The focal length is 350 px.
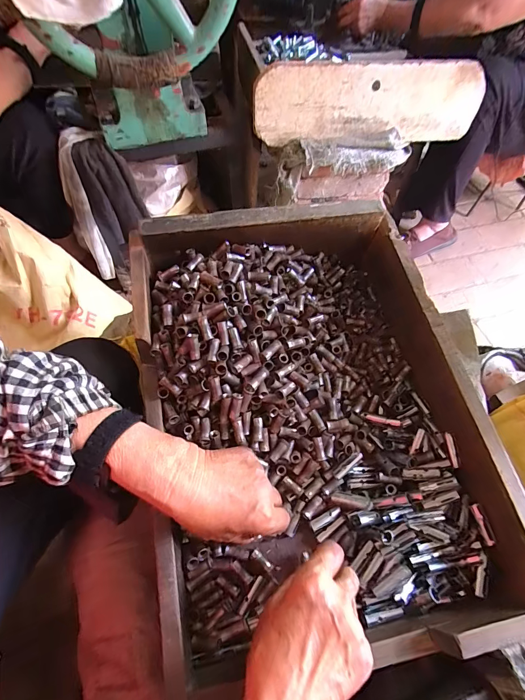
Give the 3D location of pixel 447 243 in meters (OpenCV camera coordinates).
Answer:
(0.597, -0.345, 1.127)

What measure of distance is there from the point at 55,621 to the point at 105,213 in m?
0.803

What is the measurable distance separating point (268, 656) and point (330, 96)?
88.4 cm

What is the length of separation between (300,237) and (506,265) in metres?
1.021

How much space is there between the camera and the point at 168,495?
0.287 meters

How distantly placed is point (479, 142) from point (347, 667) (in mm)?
1150

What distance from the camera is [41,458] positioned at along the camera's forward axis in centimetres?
28.1

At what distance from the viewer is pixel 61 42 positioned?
1.747 feet

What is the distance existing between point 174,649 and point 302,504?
0.166 metres

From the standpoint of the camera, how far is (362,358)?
0.453 m

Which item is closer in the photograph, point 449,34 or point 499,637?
point 499,637

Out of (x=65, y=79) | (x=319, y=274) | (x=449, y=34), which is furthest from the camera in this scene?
(x=449, y=34)

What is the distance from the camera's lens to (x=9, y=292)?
60.1 cm

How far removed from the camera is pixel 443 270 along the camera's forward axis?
111.1 centimetres

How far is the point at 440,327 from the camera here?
389 mm

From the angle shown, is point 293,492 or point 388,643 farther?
point 293,492

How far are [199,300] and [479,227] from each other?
4.072ft

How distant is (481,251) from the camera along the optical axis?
1163 millimetres

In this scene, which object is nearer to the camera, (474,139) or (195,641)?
(195,641)

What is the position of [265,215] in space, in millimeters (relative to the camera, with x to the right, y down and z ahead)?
(4, -160, 415)

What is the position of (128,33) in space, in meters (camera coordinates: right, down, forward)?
(-0.225, -0.532, 0.588)

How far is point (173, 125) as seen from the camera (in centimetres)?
70.6

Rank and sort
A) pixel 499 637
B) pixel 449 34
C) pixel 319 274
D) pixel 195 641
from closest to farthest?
1. pixel 499 637
2. pixel 195 641
3. pixel 319 274
4. pixel 449 34
